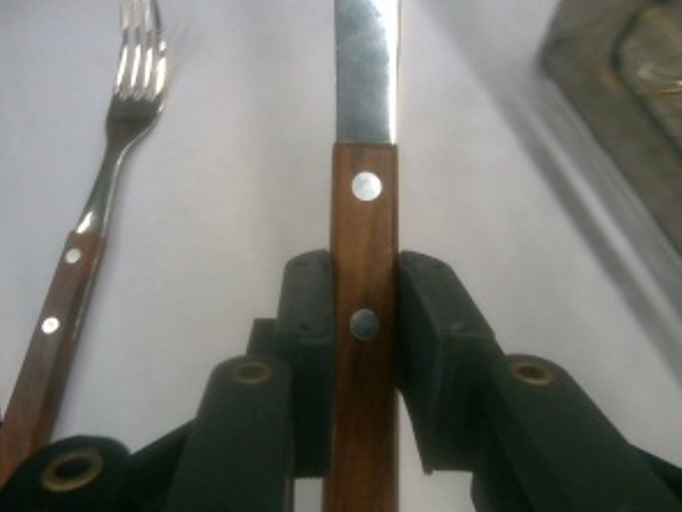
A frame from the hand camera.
- I'd like the distance from the camera to the spot at column 432, row 164.
A. 369 mm
B. 197 mm
C. 105 mm
D. 690 mm
- B. 197 mm
- So how far away from us is the spot at column 429, row 137 in this picture?
A. 201 mm
B. 100 mm
- A. 201 mm
- Is the spot at column 178, row 319 out past 80 mm from the camera?
A. No
B. Yes
- B. Yes
- In this photo, does the spot at column 625, row 164 lie less than 400 mm from the point the shot was taken from?
A. No
B. Yes
- B. Yes
